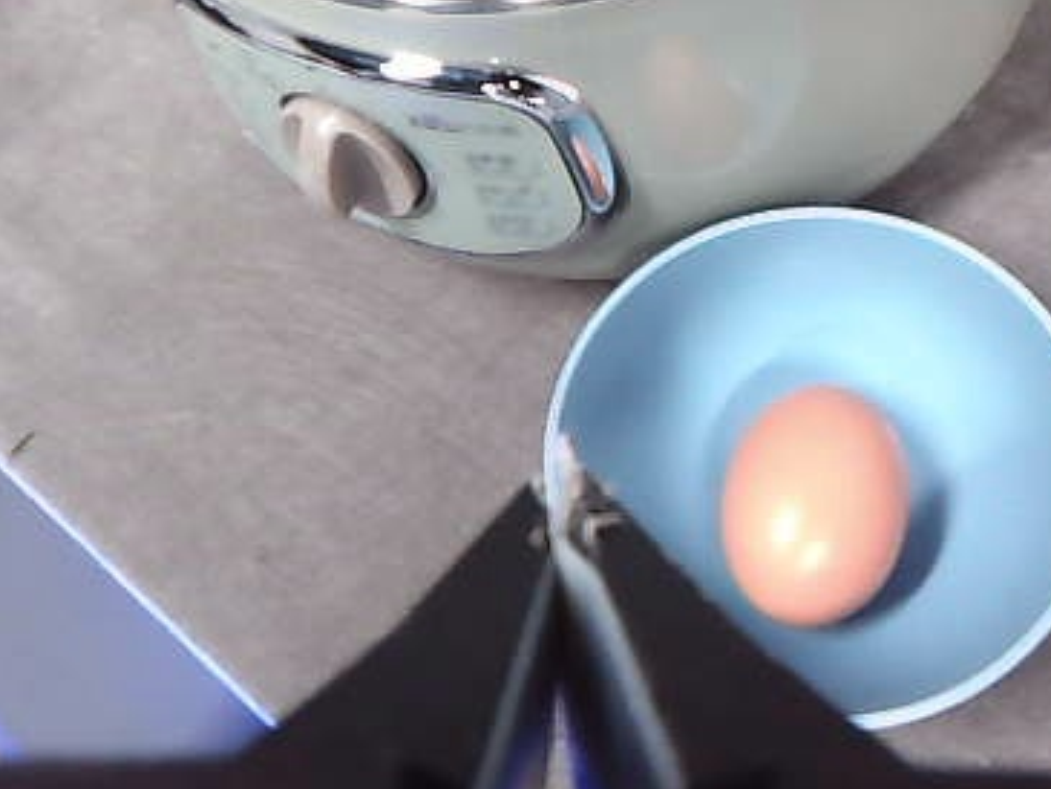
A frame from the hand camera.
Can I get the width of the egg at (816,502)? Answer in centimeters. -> Maybe 4.3cm.
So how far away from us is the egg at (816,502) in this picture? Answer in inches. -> I'd estimate 11.6in.
